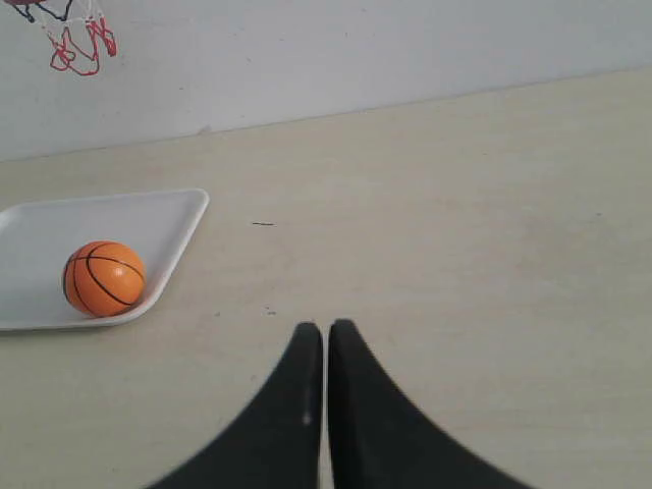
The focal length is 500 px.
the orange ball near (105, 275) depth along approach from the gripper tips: 9.5 inches
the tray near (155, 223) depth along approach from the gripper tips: 15.0 inches
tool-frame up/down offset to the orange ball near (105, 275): 3.8 inches down
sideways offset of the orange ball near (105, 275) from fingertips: 6.3 inches left
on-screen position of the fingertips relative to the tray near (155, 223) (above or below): below
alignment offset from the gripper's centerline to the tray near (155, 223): 6.6 inches left; 4.2 inches down
